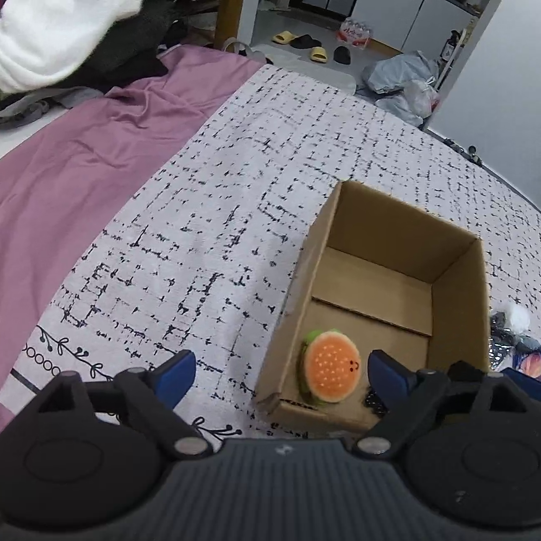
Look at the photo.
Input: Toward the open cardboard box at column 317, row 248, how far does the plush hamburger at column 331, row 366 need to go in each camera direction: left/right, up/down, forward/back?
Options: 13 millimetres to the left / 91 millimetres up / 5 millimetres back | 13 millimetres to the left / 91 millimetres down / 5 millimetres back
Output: 13 millimetres to the left / 91 millimetres up / 5 millimetres back
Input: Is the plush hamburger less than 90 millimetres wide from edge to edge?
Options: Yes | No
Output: Yes
